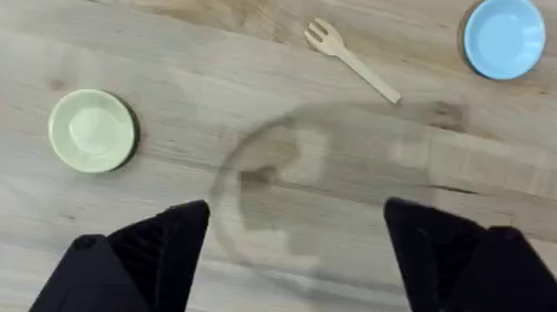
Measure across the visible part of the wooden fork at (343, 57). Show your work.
True size ≈ 10.3 cm
Edges: (309, 23), (384, 98)
Apparent size = √((384 - 309)² + (98 - 23)²) = 106 px
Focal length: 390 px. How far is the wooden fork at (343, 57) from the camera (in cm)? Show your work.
Distance from the camera = focal length · true size / apparent size = 390 · 10.3 / 106 = 37.9 cm
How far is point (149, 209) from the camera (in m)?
0.392
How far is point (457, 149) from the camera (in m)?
0.399
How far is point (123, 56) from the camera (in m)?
0.373
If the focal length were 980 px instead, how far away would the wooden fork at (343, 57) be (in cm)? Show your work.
Distance from the camera = focal length · true size / apparent size = 980 · 10.3 / 106 = 95.2 cm
